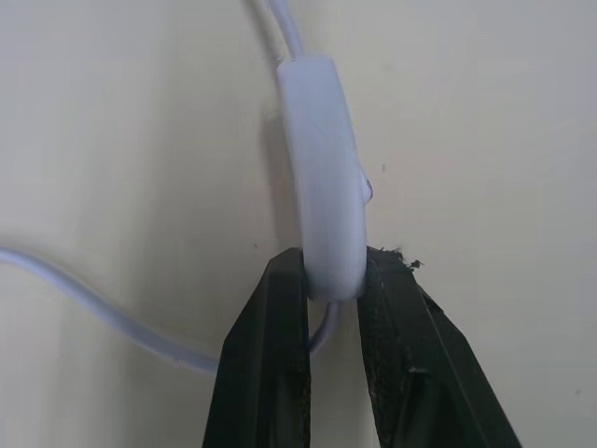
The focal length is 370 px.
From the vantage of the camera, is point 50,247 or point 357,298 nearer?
point 357,298

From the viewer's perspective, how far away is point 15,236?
4.39 inches

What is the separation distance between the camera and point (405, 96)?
119 millimetres

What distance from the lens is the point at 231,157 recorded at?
115 mm

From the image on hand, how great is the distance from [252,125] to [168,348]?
0.234ft

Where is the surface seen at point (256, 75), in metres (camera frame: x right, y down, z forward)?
(-0.014, -0.049, 0.118)

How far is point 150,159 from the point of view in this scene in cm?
11.6

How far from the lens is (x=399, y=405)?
0.065m

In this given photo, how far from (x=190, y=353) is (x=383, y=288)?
62 millimetres

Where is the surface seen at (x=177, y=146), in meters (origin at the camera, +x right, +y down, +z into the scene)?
(-0.038, -0.025, 0.116)

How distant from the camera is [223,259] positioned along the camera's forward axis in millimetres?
110

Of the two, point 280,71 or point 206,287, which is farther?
point 206,287

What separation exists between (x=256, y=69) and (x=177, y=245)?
0.061 metres

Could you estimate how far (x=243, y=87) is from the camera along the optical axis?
11.8 cm

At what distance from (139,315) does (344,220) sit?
7.1 cm

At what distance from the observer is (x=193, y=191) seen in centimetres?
11.4

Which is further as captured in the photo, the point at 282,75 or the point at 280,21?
the point at 280,21

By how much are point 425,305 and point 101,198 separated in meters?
0.099

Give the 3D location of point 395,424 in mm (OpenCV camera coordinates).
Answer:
(18, 37, 67)

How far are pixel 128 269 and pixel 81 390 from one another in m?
0.037

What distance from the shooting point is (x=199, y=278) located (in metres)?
0.110
